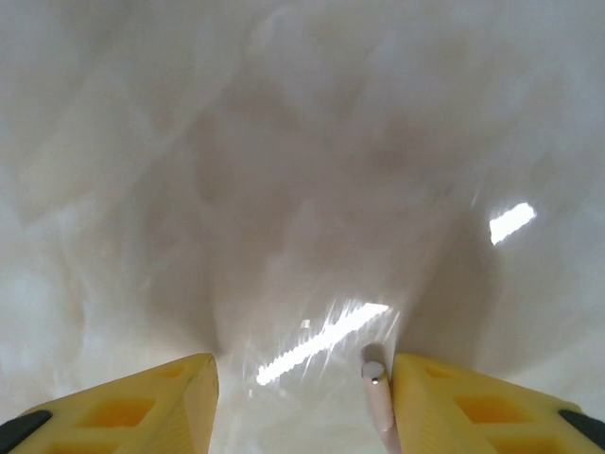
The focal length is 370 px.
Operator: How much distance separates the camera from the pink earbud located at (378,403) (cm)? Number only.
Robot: 9.6
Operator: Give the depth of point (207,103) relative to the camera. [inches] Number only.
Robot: 2.8
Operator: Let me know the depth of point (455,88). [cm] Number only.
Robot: 6.5
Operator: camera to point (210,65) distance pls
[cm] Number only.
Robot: 6.9
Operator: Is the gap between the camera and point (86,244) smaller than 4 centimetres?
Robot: No.
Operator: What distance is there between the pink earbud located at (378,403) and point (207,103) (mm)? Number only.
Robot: 83
